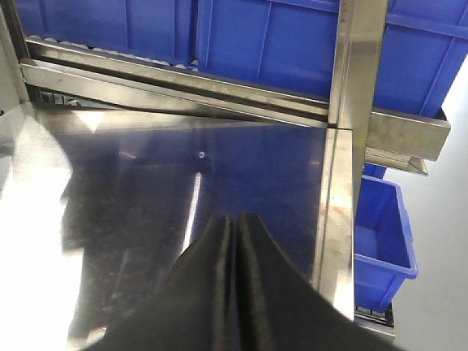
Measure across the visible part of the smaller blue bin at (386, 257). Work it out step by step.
Real span ≈ 38.3 cm
Endpoints: (386, 182), (386, 308)
Apparent span = 308 - 182 = 126 px
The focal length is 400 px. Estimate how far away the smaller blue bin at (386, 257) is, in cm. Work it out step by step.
Distance from the camera = focal length * real span / apparent span = 400 * 38.3 / 126 = 121.6 cm
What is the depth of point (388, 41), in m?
0.650
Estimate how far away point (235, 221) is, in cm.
10.9
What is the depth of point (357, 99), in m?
0.616
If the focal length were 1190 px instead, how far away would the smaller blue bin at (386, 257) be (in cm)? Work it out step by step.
Distance from the camera = focal length * real span / apparent span = 1190 * 38.3 / 126 = 361.7 cm
